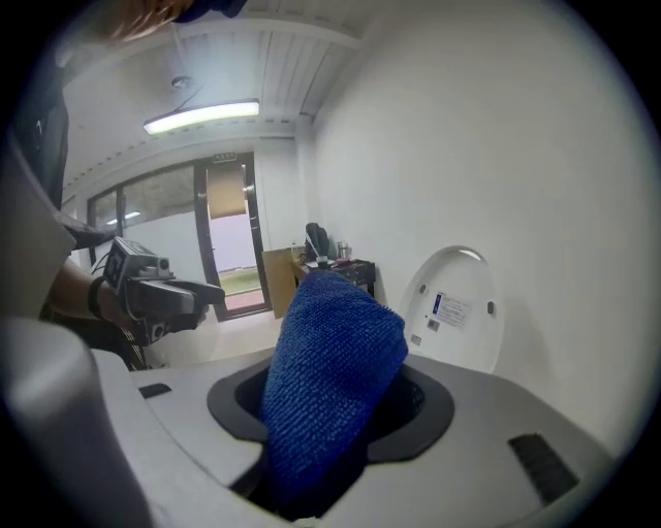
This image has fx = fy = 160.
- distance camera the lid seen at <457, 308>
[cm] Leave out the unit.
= 45.1
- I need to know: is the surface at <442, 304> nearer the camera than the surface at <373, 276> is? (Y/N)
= Y
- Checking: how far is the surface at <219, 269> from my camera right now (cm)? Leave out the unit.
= 224.2
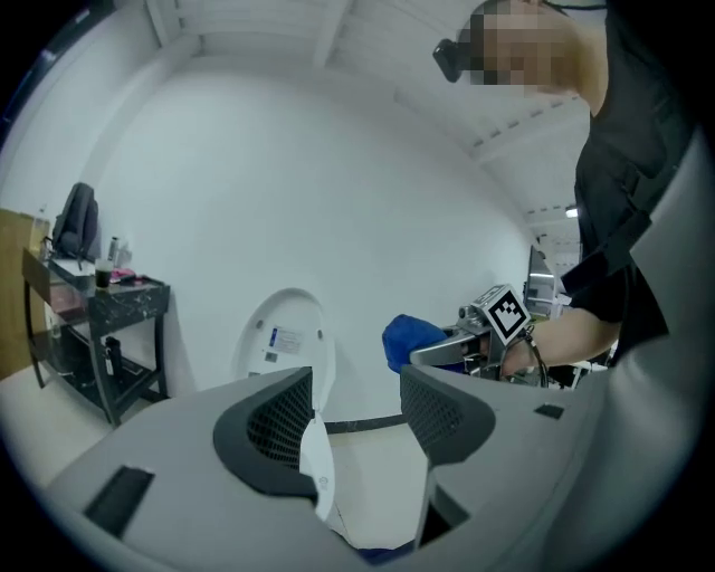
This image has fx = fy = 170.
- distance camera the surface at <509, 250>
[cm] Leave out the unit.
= 185.1
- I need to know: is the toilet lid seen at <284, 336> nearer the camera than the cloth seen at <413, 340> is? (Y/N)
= N
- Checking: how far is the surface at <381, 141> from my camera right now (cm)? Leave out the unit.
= 106.4
